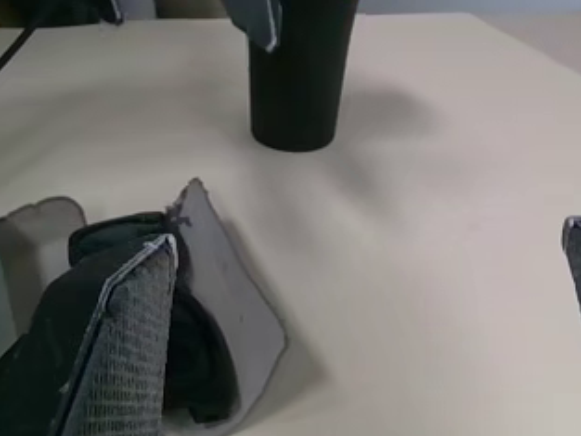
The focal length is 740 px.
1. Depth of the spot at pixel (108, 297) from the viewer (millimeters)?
around 77 millimeters
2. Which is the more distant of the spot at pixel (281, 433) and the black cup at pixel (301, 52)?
the black cup at pixel (301, 52)
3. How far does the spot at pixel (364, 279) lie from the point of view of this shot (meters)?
around 0.369 meters
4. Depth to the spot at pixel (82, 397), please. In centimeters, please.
around 6.6 centimeters
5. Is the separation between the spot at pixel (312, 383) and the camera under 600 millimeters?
yes
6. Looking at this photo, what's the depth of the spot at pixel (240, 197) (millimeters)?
around 433 millimeters
